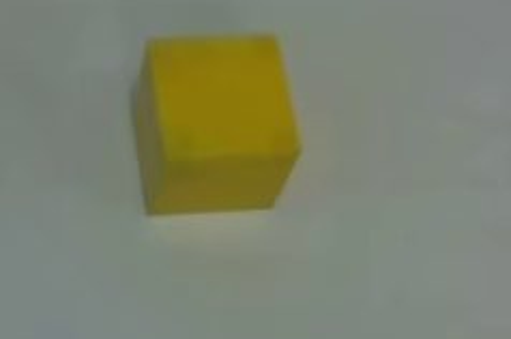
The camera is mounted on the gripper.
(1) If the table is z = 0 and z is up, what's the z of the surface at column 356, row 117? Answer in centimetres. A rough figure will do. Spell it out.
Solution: zero centimetres
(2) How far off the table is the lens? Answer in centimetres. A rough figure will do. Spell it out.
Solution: thirty-three centimetres
